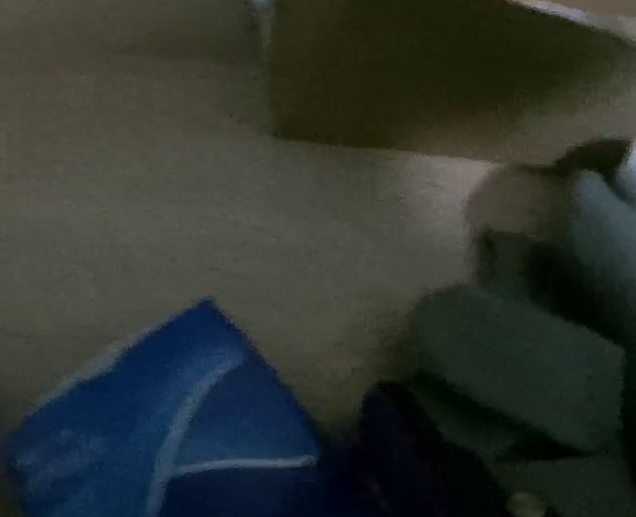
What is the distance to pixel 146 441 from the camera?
97 mm

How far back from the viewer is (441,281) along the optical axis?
6.17 inches

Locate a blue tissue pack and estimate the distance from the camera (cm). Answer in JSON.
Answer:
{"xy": [196, 512], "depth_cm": 9.3}

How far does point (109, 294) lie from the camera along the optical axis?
0.129 metres

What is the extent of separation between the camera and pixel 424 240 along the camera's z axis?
6.38 inches

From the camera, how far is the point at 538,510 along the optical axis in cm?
7.8

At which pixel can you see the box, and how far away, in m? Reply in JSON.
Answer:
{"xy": [489, 77], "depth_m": 0.145}

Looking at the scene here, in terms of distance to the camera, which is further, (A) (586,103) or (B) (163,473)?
(A) (586,103)

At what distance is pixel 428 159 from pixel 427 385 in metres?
0.078

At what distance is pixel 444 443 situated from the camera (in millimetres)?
94

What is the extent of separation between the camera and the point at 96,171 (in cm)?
14.4

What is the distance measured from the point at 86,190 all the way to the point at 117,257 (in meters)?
0.022

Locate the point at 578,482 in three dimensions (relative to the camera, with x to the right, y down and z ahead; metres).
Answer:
(0.067, 0.053, 0.122)

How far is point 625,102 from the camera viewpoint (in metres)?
0.158

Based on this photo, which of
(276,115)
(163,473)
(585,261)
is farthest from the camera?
(276,115)

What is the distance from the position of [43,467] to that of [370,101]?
0.401 feet

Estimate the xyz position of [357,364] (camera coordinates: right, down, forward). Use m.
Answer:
(0.010, 0.026, 0.138)

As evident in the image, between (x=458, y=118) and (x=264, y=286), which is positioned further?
(x=458, y=118)

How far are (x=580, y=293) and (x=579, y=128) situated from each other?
59 mm
